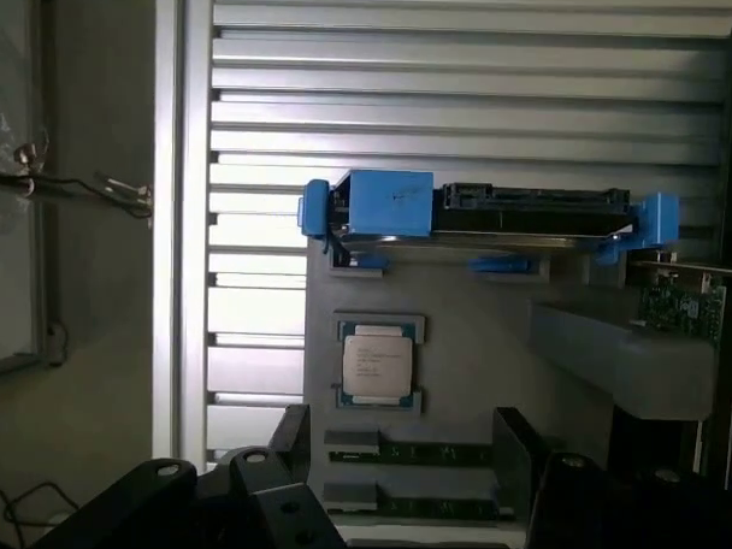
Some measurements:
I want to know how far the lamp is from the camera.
This photo doesn't show any lamp.

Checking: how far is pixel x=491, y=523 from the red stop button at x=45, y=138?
I can't find the red stop button in this picture.

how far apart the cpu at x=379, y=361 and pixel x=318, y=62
Best guess: 19.6 cm.

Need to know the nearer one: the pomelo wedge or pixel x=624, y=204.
I can't answer that: there isn't a pomelo wedge in the photo.

